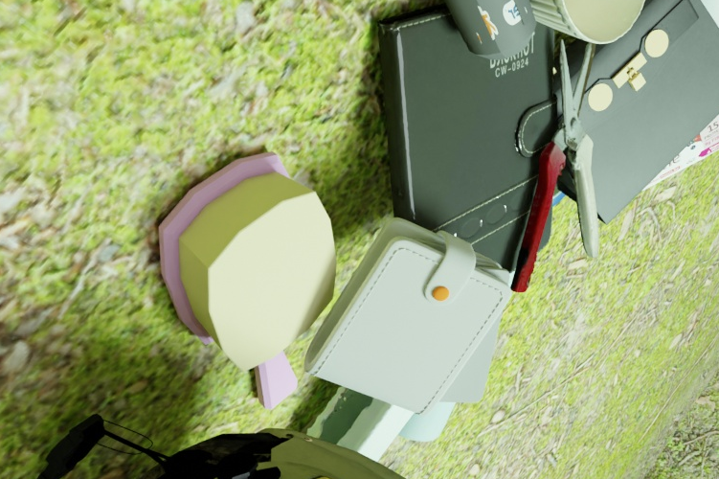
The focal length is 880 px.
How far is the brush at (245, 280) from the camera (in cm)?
53.8
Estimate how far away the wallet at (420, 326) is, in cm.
55.2
